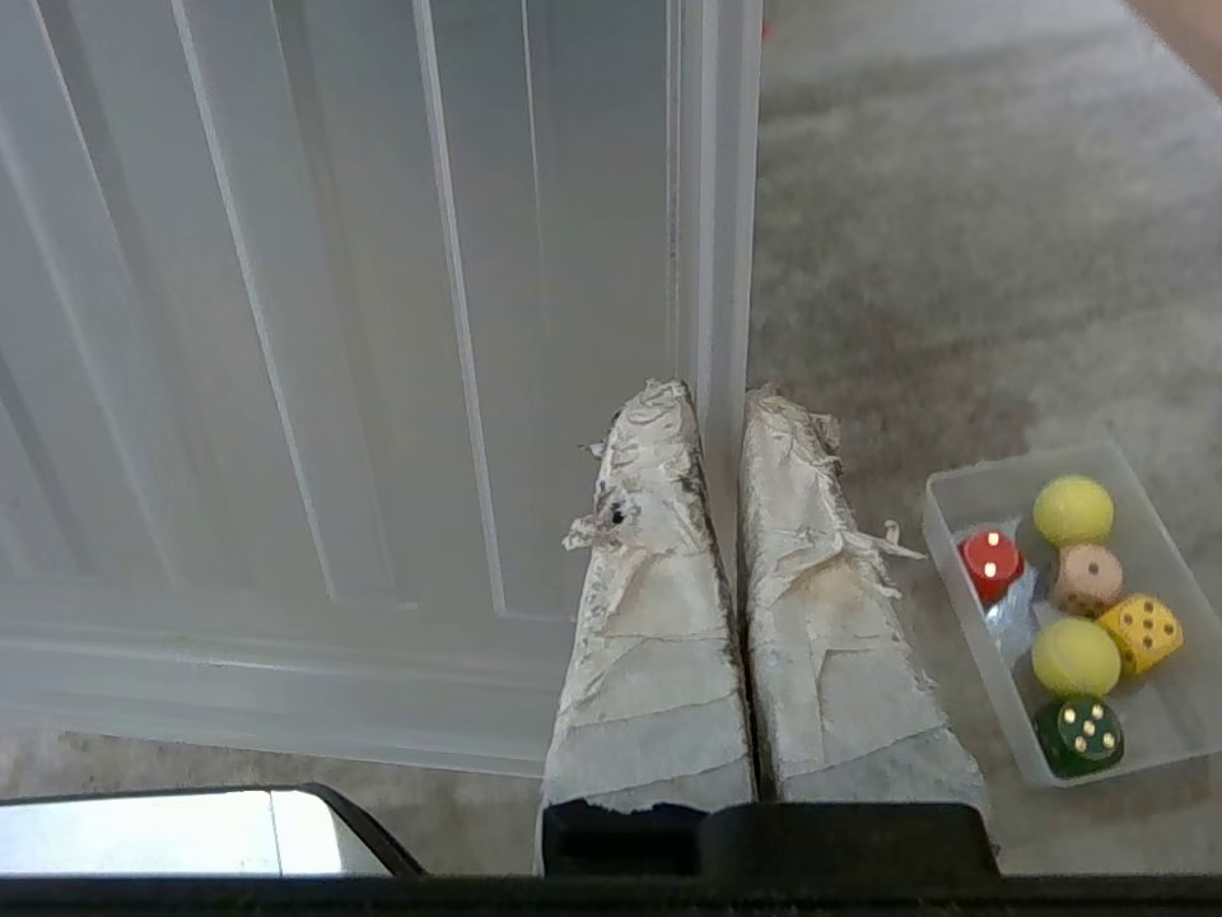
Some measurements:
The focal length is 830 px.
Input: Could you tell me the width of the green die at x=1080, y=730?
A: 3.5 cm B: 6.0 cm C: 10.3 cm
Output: B: 6.0 cm
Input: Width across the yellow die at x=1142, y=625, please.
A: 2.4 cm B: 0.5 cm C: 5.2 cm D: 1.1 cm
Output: C: 5.2 cm
